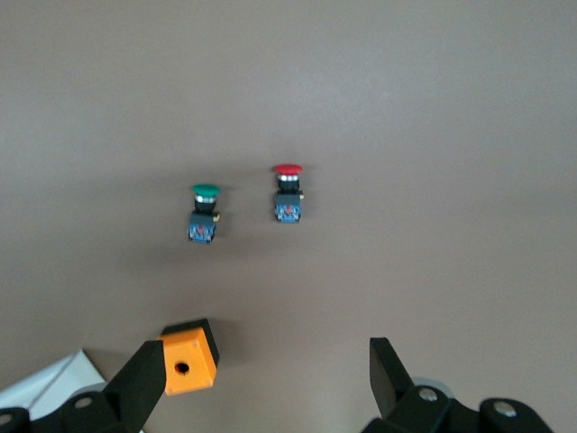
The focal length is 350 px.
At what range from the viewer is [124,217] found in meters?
0.510

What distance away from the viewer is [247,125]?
0.480 meters

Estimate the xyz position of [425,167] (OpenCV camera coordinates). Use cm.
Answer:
(19.2, -7.2, 49.7)

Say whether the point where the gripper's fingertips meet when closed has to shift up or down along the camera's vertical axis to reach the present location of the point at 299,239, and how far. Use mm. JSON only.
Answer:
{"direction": "up", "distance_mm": 28}

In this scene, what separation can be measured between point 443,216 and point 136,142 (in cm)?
45.4

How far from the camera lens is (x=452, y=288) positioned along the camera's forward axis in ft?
1.789

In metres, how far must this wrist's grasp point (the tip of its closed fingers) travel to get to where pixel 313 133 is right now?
0.367

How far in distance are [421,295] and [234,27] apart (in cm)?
47.2

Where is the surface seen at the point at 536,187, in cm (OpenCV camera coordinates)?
(36.1, -4.5, 50.6)

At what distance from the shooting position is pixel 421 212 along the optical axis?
0.514m

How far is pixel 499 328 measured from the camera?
56.5 centimetres

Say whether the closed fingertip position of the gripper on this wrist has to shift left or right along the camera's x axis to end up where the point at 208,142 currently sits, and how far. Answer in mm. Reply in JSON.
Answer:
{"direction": "left", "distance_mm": 103}

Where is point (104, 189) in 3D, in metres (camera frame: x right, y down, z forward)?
(-0.268, -0.040, 0.499)

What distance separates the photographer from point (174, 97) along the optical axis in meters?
0.469

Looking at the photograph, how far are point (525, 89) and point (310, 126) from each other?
297 millimetres

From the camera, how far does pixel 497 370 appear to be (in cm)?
58.5

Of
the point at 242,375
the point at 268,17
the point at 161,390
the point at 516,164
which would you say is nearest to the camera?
the point at 161,390

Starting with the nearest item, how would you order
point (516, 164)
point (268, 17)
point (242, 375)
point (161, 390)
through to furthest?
point (161, 390)
point (268, 17)
point (516, 164)
point (242, 375)

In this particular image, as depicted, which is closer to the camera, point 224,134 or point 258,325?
point 224,134

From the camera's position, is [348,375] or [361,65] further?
[348,375]

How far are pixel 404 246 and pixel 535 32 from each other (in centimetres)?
33.2

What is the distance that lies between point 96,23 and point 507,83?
0.549 meters

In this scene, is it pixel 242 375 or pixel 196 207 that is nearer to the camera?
pixel 196 207

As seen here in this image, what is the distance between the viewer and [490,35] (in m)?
0.454

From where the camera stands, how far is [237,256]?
1.732ft

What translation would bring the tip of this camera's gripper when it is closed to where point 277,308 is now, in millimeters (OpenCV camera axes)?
(-10, 84, 386)

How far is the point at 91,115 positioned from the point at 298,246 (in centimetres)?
34.2
